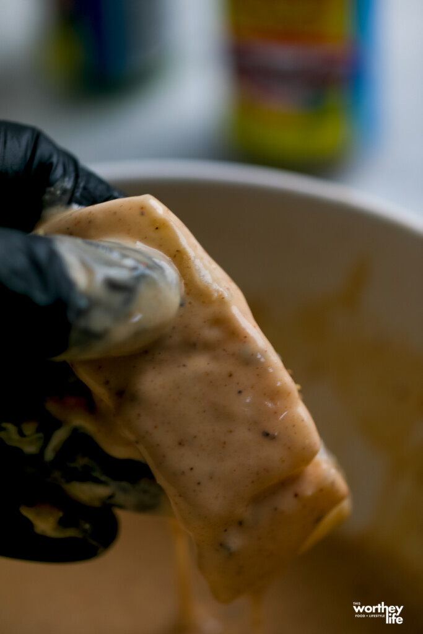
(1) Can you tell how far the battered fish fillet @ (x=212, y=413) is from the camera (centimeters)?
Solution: About 28.3 cm from the camera.
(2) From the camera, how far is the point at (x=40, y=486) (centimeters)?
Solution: Close to 31.1 cm.
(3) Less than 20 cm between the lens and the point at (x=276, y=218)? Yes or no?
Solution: No.
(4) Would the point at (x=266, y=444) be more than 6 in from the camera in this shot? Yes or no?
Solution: Yes.
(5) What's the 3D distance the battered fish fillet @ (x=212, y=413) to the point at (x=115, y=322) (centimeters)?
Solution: ~3.3 cm
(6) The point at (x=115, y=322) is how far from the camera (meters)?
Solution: The depth is 0.269 m.
